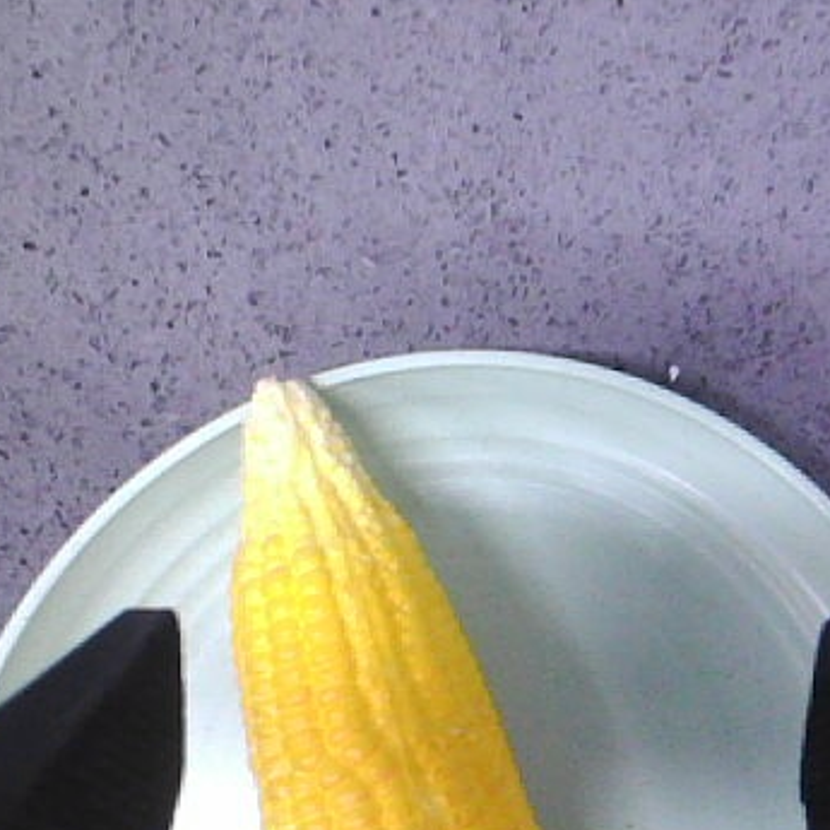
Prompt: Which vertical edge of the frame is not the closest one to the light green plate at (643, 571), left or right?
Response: Left.

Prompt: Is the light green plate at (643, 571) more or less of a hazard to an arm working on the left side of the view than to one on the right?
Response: Less.

